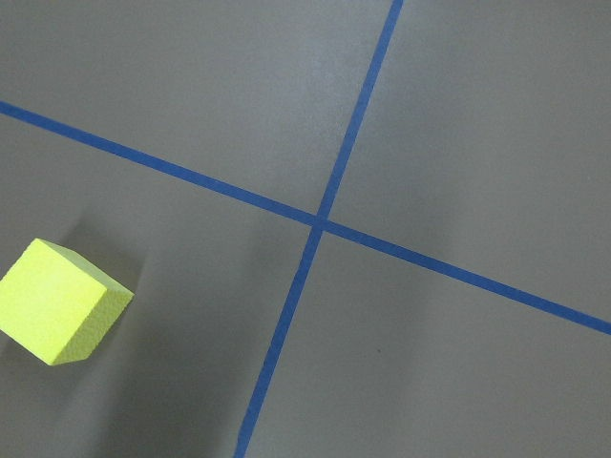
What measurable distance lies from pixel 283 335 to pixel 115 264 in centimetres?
14.7

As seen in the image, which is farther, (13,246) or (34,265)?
(13,246)

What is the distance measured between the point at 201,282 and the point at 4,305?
0.134 metres

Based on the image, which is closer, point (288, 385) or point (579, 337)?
point (288, 385)

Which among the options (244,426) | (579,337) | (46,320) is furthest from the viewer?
(579,337)

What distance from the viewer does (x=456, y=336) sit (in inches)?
14.52

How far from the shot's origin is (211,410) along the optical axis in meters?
0.342

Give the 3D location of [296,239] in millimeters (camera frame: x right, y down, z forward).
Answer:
(-8, 11, 373)

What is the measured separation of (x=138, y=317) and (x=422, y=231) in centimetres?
24.6

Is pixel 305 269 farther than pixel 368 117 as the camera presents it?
No

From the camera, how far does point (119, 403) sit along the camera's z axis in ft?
1.108

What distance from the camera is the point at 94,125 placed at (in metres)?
0.379

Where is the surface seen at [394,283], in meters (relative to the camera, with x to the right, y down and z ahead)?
(0.075, 0.048, 0.373)

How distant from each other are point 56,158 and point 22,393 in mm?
188

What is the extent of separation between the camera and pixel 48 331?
28.8 cm

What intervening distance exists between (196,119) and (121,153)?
6.9 centimetres

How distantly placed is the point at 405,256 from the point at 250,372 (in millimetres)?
160

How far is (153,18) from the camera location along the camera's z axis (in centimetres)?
40.2

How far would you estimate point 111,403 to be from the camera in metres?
0.337

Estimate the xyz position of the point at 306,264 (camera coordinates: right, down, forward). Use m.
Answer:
(0.001, 0.031, 0.370)

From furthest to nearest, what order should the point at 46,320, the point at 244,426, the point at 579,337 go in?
1. the point at 579,337
2. the point at 244,426
3. the point at 46,320

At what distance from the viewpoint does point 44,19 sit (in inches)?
15.49

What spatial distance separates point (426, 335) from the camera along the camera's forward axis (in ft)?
1.204
